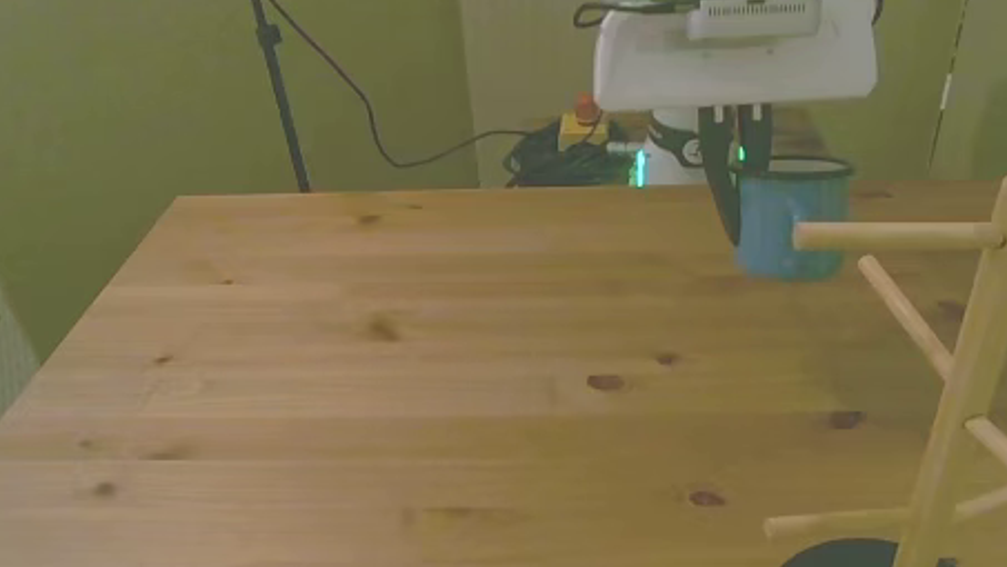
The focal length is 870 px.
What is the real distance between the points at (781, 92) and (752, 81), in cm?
2.2
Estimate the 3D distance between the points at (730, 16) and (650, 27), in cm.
5.5
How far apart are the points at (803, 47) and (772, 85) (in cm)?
3.3
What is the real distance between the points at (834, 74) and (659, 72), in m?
0.12
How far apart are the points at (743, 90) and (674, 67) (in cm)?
5.1
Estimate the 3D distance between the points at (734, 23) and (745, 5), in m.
0.02
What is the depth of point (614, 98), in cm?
60.3
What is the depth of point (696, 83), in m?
0.60
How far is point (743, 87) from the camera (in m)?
0.61
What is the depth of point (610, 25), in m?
0.59
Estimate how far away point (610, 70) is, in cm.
59.8
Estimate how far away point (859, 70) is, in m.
0.61
